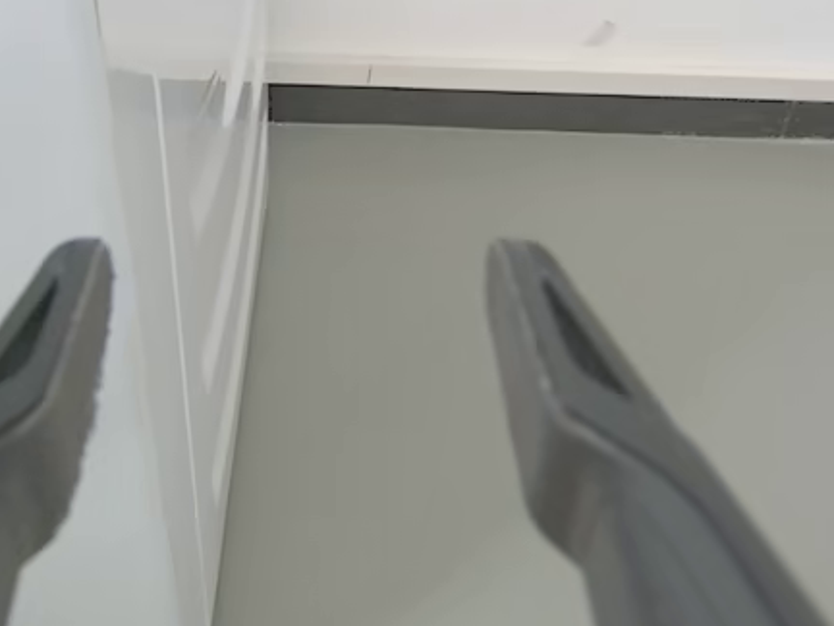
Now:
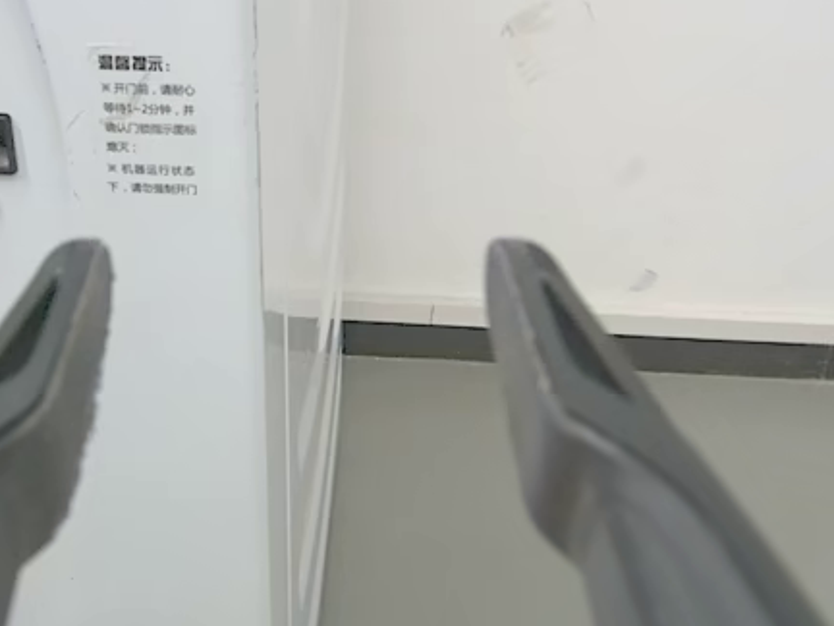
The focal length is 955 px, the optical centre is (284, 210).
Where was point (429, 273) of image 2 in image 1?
[368, 30]
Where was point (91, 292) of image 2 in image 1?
on the gripper
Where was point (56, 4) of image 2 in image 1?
out of view
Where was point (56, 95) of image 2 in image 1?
out of view
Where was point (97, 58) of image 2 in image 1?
out of view
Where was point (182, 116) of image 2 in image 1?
out of view
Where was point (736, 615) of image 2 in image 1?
on the gripper
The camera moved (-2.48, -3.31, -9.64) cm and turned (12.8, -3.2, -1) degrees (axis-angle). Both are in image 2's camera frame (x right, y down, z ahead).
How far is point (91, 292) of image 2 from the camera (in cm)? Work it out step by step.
In image 1: it moves with the camera, so can't triangulate
Depth ~ 10.3 cm
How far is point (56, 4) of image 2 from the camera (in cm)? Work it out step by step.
In image 1: out of view, so can't triangulate
Depth ~ 28.9 cm
